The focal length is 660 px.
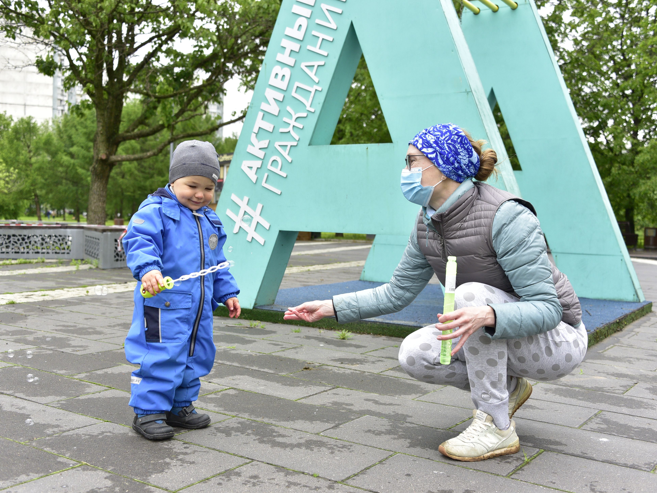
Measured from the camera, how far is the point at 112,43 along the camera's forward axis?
47.3 ft

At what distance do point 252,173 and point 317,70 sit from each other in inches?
51.7

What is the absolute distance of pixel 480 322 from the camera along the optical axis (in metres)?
2.67

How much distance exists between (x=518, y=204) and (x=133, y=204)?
48341mm

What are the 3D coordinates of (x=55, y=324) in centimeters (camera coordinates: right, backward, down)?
(-269, -648, 77)

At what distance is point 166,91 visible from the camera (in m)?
16.3

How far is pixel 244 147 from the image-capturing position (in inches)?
289

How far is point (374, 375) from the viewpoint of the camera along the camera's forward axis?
15.6 feet

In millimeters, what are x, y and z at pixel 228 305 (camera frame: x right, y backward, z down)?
(-537, -3549, 317)

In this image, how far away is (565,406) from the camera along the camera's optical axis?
4085 millimetres

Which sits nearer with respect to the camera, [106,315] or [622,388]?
[622,388]

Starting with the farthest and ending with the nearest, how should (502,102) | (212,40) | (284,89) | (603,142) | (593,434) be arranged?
1. (603,142)
2. (212,40)
3. (502,102)
4. (284,89)
5. (593,434)

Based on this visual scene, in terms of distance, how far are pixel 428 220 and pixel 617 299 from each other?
6428 millimetres

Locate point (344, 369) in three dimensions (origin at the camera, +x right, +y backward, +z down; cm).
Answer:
(12, -493, 92)

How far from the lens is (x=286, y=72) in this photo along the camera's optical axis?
707cm

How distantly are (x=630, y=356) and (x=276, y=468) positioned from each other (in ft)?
13.1

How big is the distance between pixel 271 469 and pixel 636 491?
154 centimetres

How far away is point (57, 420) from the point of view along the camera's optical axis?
3.50 meters

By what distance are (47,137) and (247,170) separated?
48.7 meters

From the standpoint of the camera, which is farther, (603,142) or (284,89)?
(603,142)

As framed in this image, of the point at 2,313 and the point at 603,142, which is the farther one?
the point at 603,142

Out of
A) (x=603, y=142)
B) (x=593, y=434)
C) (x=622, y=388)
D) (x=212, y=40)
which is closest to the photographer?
(x=593, y=434)

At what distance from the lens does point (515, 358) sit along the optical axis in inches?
122
